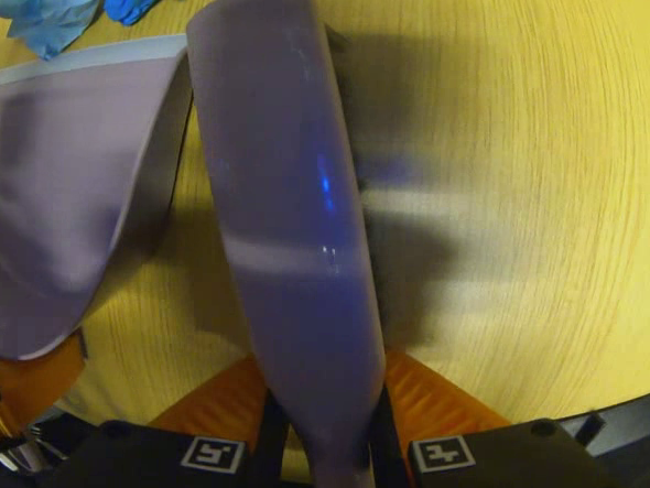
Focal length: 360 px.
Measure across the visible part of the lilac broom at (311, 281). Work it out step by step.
Real span ≈ 3.4 cm
Edge pixels: (238, 296), (371, 269)
Span in pixels = sqrt((371 - 238)^2 + (296 - 269)^2) = 136 px
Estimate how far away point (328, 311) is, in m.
0.09
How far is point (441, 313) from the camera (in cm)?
12.8
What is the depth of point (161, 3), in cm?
11.8
